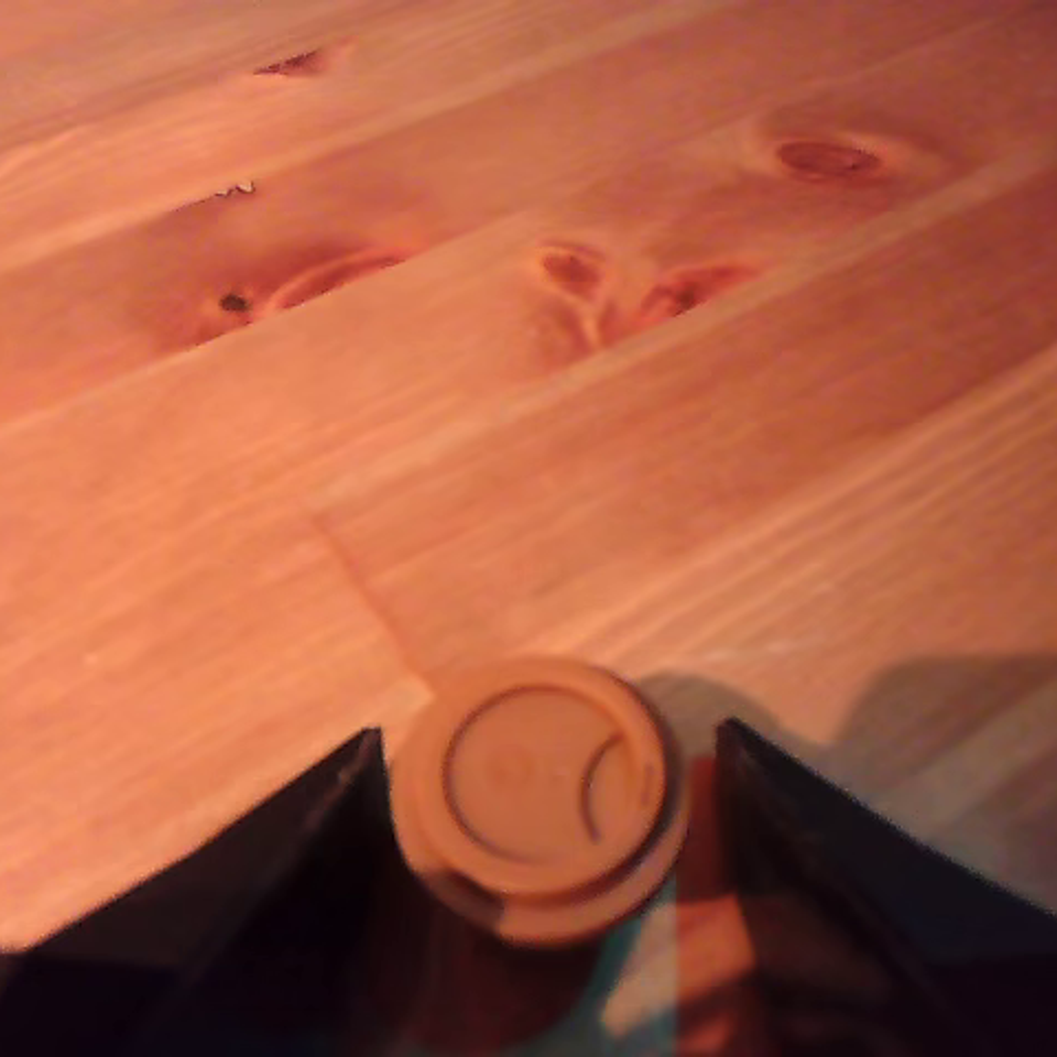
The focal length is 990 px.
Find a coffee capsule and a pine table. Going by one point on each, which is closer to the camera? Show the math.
Coffee capsule: pixel (542, 798), depth ≈ 10.2 cm
Pine table: pixel (456, 331), depth ≈ 19.3 cm
Comparison: 10.2 < 19.3
Closer to the camera: coffee capsule
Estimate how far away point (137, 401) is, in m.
0.185
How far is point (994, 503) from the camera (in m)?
0.162
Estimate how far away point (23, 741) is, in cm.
14.3
